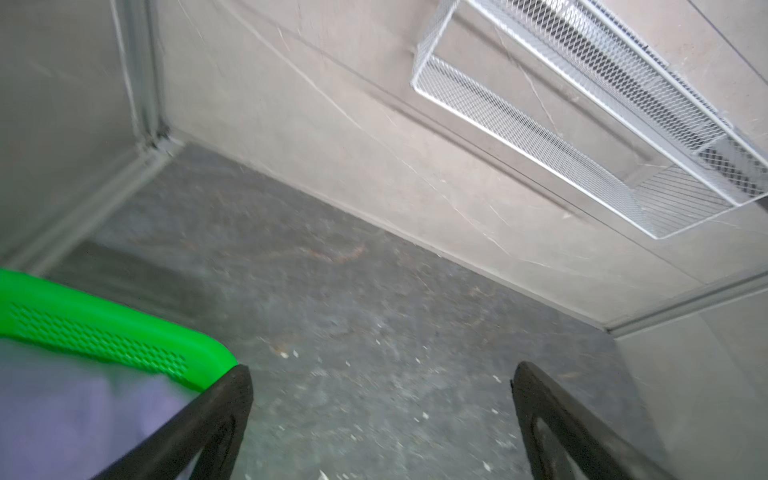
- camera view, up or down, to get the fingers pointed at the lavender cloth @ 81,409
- down
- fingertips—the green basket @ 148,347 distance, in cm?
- 25.0 cm
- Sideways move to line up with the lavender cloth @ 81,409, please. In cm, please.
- left 22.9 cm
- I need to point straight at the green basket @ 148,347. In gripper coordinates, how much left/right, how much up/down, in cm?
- left 20.2 cm, down 10.2 cm
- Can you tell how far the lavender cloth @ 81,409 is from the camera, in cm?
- 20.5 cm
